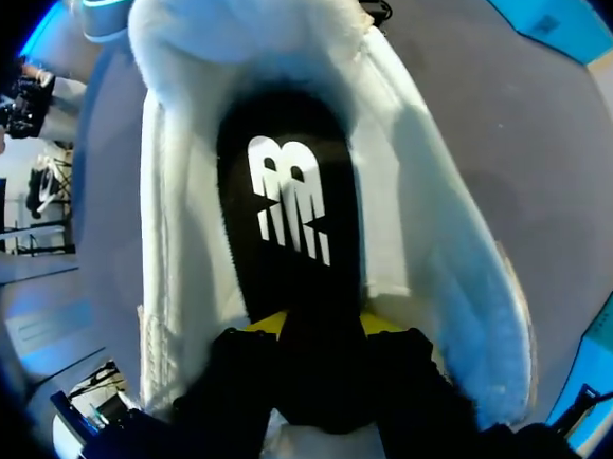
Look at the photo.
Q1. Could you tell me how far apart pixel column 449, row 95 and pixel column 141, row 223 really are?
A1. Approx. 26.2cm

Q2. Range to pixel column 476, row 165?
A2. Approx. 11.3cm

Q3. Could you estimate how far pixel column 449, row 95 is from the camera?
A3. Approx. 11.3cm

Q4. Next, the distance between pixel column 457, row 104 and pixel column 497, row 214.
A4. Approx. 8.3cm

Q5. I want to know how far pixel column 497, row 214 is from the camera.
A5. Approx. 11.2cm

Q6. Pixel column 141, row 223 further away than pixel column 435, row 86? Reply YES or NO.
A6. YES

Q7. Along the viewing direction, how far away is pixel column 510, row 196?
A7. Approx. 10.9cm

